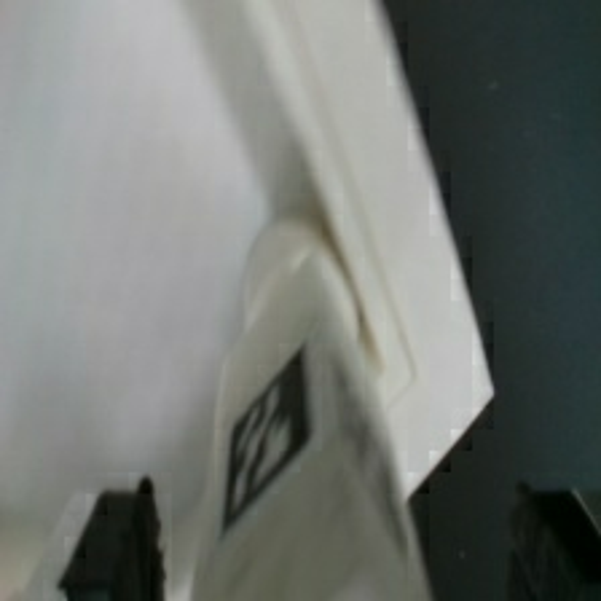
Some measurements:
Judging by eye, the surface at column 438, row 81 is 14.7 cm from the camera.
The depth at the surface at column 108, row 334 is 14.2 cm.
Straight-line distance, the surface at column 307, row 497 to the surface at column 28, row 489: 12.5 cm.
With the surface at column 360, row 229 set to zero depth, the surface at column 28, row 489 sits at 2.5 cm.
